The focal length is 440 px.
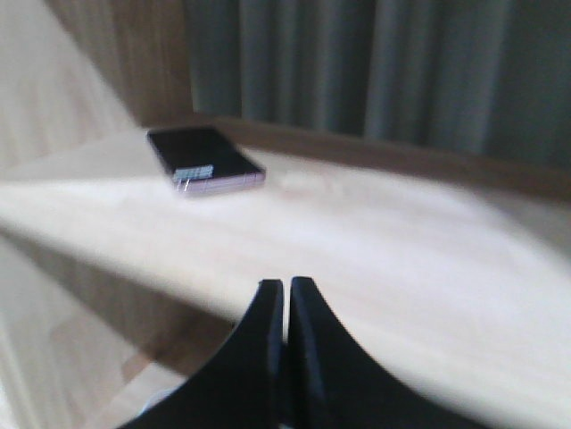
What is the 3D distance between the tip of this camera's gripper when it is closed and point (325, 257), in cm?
15.3

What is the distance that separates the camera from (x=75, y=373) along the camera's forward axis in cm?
50.8

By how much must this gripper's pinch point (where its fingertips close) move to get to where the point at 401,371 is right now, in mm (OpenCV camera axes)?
(52, 48, 82)

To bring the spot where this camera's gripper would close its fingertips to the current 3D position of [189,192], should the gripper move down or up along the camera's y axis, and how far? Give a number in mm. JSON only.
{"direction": "up", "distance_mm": 37}

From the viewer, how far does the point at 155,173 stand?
398 millimetres

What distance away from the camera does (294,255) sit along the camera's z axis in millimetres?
274

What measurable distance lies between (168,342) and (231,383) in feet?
2.074

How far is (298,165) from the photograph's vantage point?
0.420 m

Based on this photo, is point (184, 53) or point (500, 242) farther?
point (184, 53)

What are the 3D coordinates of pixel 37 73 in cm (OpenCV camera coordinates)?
(-22.3, -11.4, 39.8)

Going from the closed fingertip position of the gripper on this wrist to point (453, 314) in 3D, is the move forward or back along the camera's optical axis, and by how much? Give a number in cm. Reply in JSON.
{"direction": "forward", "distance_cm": 10.3}

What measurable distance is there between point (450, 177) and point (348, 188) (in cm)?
10.0

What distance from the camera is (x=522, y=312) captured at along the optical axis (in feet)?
0.737

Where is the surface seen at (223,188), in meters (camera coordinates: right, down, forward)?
(-0.052, -0.011, 0.368)

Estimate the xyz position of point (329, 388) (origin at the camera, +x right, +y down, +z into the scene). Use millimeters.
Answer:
(7, 29, 68)

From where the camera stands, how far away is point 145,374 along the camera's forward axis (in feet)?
2.001

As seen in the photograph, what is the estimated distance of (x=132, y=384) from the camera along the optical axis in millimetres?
594

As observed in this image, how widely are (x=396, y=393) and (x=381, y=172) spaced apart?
351 millimetres

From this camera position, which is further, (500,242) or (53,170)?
(53,170)

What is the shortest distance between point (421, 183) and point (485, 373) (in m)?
0.219

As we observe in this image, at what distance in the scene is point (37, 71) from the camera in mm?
398

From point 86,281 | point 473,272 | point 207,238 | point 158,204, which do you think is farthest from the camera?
point 86,281

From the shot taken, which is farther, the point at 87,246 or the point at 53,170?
the point at 53,170

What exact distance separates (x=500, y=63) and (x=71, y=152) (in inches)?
17.88

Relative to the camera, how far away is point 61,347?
48.2cm

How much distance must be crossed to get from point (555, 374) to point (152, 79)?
0.480 metres

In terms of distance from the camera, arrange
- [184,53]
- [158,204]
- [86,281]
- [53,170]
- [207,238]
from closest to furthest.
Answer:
[207,238] → [158,204] → [53,170] → [86,281] → [184,53]
